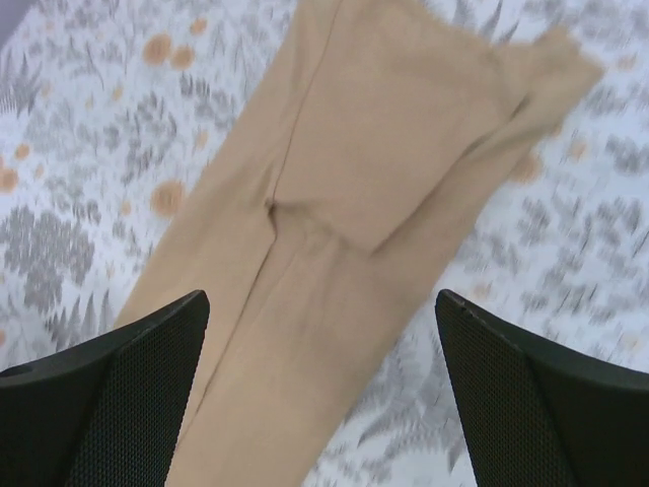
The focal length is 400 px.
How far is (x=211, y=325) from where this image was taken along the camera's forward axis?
0.354m

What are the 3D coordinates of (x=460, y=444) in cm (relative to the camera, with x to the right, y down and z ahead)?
(9.6, 13.9, 27.9)

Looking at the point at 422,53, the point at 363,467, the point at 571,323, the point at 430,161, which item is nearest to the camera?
the point at 571,323

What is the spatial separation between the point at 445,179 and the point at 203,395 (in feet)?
0.884

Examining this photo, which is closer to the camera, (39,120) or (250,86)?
(250,86)

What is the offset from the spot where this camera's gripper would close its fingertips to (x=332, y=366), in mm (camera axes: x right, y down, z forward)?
(7, 75, 166)

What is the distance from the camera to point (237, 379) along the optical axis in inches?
13.28

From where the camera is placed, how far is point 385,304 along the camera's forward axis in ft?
1.025

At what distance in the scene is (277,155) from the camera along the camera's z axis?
369 millimetres

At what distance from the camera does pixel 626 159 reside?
11.14 inches

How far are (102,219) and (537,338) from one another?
17.04 inches

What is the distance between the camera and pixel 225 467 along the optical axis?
0.326 meters

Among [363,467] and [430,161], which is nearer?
[363,467]

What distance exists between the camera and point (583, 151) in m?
0.292

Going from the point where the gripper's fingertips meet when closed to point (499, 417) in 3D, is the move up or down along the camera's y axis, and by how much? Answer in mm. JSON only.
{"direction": "down", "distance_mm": 21}

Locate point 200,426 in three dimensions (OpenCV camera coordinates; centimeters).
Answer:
(-10.7, 15.3, 33.9)

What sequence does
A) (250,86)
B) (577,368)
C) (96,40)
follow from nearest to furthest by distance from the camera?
(577,368) < (250,86) < (96,40)

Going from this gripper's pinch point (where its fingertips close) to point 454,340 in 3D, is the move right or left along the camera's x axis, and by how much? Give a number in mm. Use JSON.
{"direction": "right", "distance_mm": 43}

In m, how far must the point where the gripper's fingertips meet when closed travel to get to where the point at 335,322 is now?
0.178

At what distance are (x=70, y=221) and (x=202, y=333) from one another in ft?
1.237

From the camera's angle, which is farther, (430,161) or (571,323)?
(430,161)

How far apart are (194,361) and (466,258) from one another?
0.754ft

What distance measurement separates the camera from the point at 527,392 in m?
0.081

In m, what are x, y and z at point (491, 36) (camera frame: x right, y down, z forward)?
(0.140, -0.178, 0.331)

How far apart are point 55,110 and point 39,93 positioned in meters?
0.043

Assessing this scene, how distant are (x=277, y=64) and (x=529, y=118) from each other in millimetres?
236

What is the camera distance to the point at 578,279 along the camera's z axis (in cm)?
27.7
